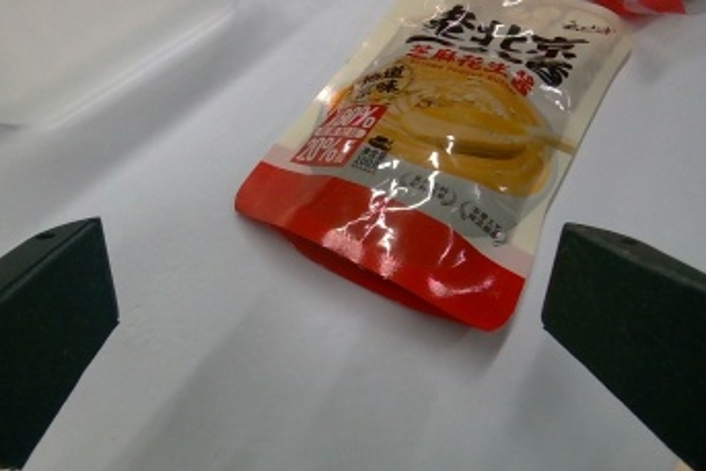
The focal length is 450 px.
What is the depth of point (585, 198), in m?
0.15
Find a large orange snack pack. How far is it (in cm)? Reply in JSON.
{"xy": [406, 179], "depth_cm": 13.0}
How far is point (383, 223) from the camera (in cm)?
12.6
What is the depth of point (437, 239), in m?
0.12
